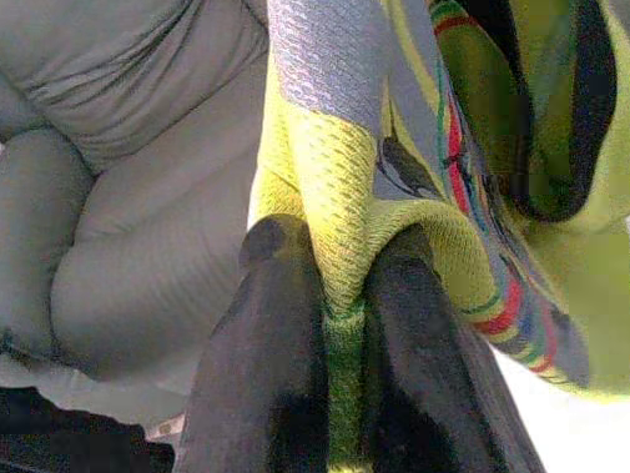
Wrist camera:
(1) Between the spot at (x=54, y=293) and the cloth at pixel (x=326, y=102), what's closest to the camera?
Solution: the cloth at pixel (x=326, y=102)
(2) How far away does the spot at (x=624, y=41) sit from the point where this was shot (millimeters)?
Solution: Somewhere near 184 mm.
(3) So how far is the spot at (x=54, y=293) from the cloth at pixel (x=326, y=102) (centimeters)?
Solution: My estimate is 83.6 cm.
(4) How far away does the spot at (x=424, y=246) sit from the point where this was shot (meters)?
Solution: 0.078 m.
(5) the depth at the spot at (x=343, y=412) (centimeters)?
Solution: Depth: 7.5 cm.
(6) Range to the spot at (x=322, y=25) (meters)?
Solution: That's 0.071 m.
